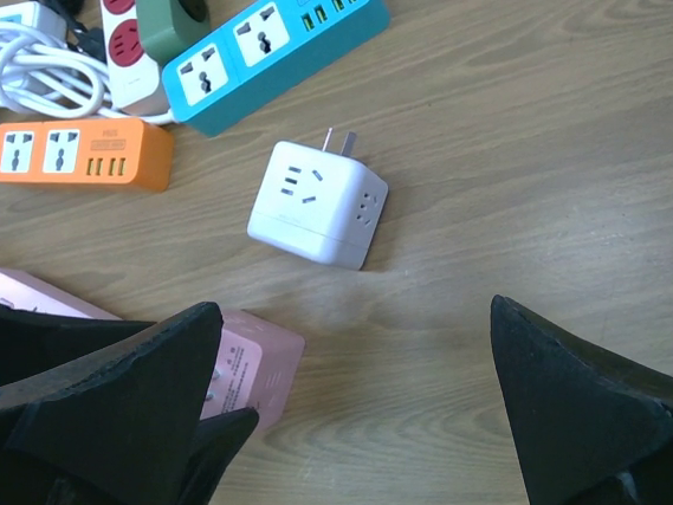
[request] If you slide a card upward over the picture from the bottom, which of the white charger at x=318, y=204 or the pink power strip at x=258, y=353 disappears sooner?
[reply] The pink power strip.
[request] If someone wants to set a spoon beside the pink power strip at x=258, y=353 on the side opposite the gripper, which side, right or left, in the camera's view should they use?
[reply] Left.
